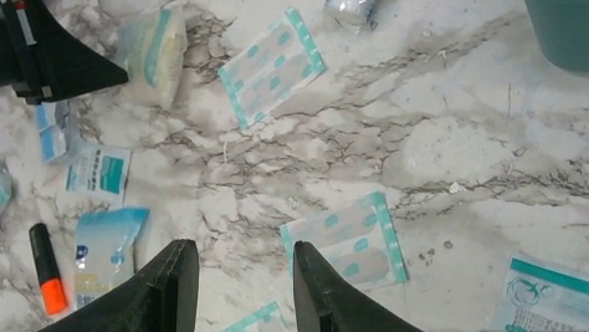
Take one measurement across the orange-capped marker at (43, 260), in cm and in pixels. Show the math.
Real span ≈ 10.4 cm
Edges: (34, 226), (58, 312)
Span in the image = √((58 - 34)² + (312 - 226)²) = 89 px
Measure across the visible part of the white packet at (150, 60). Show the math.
Real span ≈ 8.8 cm
Edges: (145, 103), (157, 11)
Span in the image = √((157 - 145)² + (103 - 11)²) = 93 px
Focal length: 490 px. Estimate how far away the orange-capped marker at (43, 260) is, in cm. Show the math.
Distance = focal length × real span / span in the image = 490 × 10.4 / 89 = 57.3 cm
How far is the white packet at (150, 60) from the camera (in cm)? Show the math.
Distance = focal length × real span / span in the image = 490 × 8.8 / 93 = 46.4 cm
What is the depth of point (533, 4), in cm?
20.3
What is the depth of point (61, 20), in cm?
58.3
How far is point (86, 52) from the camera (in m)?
0.46
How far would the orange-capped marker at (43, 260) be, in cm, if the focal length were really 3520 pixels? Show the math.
Distance = focal length × real span / span in the image = 3520 × 10.4 / 89 = 411.3 cm
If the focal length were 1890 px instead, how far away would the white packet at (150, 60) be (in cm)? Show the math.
Distance = focal length × real span / span in the image = 1890 × 8.8 / 93 = 178.8 cm
